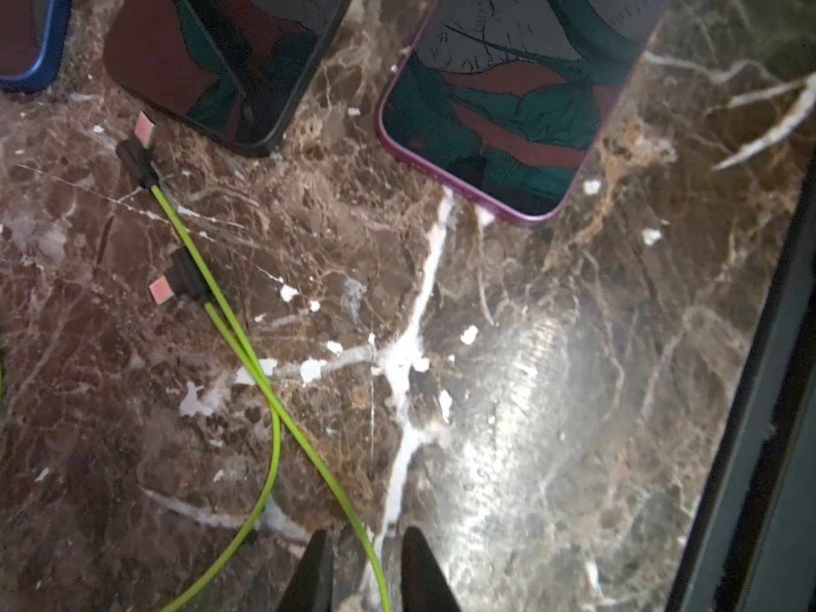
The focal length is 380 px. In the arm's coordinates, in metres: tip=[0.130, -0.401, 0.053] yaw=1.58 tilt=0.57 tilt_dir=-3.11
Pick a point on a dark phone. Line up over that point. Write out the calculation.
Dark phone: pixel (220, 60)
Spot straight below the gripper: (367, 498)
Gap right in the image: about -0.052 m
Gap up in the image: about 0.144 m
Image right, in the arm's axes = (cos(yaw), sin(yaw)) = (cos(1.58), sin(1.58)) = (-0.009, 1.000)
Image up, in the arm's axes = (-sin(yaw), cos(yaw)) = (-1.000, -0.009)
Move = gap right * image right + gap up * image up = -0.052 * (-0.009, 1.000) + 0.144 * (-1.000, -0.009) = (-0.144, -0.053) m
New position = tip + move = (0.130, -0.401) + (-0.144, -0.053) = (-0.014, -0.454) m
Distance to move = sqrt((-0.144)^2 + (-0.053)^2) = 0.153 m
Lined up before moving (within 0.02 m)? 0.153 >= 0.02, so no
